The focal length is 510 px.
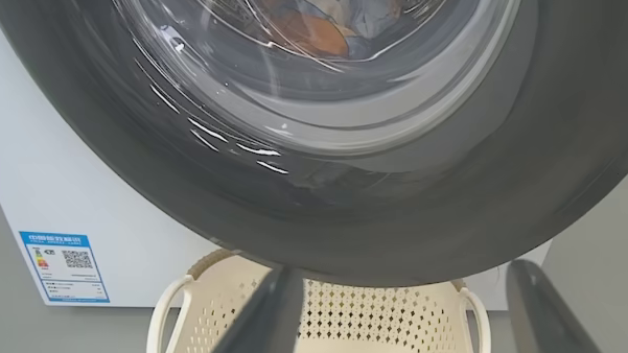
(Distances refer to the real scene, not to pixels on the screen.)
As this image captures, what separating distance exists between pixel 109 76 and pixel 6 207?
0.213 metres

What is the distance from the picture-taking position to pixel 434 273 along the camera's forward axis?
1.116 ft

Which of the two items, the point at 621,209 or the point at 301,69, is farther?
the point at 621,209

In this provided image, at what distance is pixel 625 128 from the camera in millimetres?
241

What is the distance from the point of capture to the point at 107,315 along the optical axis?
2.115 ft

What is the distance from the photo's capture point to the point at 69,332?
62.6 cm

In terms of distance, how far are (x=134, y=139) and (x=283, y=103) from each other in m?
0.118

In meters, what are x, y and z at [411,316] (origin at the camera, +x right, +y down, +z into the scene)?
(0.111, 0.163, 0.575)

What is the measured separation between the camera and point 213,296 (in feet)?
1.786

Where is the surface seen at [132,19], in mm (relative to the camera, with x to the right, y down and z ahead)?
(-132, -117, 414)

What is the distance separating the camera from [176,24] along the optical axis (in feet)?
1.425

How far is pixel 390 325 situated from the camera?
59.3cm

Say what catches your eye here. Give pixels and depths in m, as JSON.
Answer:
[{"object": "clothes", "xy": [330, 16], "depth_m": 0.540}]

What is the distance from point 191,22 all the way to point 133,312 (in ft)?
1.208

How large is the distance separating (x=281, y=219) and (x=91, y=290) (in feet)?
1.065

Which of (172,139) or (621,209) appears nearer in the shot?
(172,139)

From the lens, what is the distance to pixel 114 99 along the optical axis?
42.1 centimetres

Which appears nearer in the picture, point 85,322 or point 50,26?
point 50,26
